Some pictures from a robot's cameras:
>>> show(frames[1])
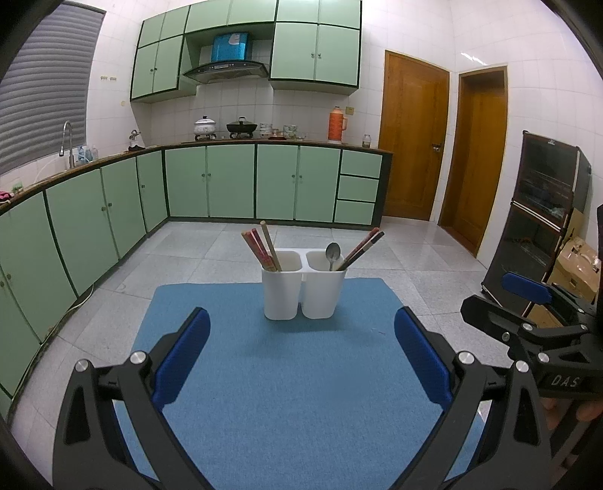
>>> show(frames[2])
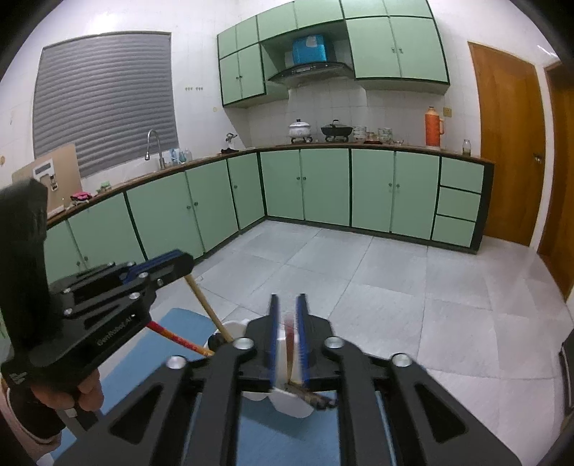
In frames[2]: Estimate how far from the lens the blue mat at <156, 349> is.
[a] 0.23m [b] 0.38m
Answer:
[b]
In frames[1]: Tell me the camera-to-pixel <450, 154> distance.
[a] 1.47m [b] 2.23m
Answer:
[b]
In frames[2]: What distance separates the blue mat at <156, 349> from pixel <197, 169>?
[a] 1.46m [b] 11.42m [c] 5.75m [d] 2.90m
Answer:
[a]
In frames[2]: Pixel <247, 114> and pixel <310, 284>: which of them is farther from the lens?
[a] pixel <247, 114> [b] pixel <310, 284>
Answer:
[a]
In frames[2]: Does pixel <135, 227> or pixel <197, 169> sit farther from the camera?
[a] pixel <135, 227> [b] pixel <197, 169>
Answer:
[b]
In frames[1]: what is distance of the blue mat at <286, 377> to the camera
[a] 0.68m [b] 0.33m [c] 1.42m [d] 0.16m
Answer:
[b]
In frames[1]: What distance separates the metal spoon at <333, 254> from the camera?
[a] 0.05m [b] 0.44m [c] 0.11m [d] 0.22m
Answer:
[b]
